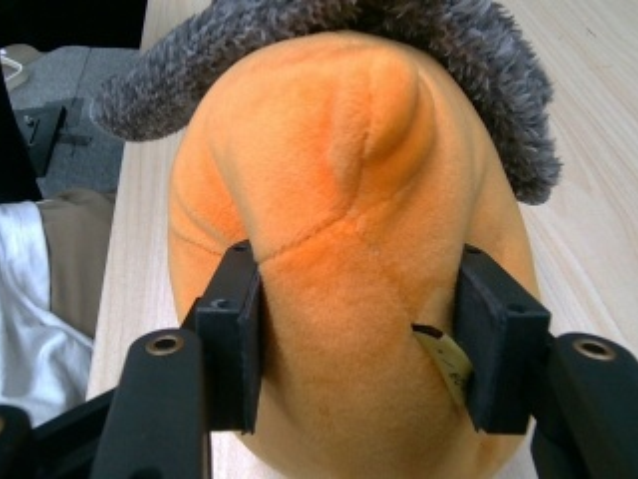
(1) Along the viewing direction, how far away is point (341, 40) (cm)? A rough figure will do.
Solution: 8 cm.
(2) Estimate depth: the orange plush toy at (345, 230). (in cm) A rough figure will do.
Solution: 8 cm.
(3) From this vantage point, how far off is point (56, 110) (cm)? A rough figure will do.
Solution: 132 cm.
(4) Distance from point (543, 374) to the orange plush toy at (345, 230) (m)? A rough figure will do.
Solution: 0.04 m.
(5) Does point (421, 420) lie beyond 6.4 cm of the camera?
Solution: Yes.
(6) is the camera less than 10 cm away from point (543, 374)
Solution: Yes.
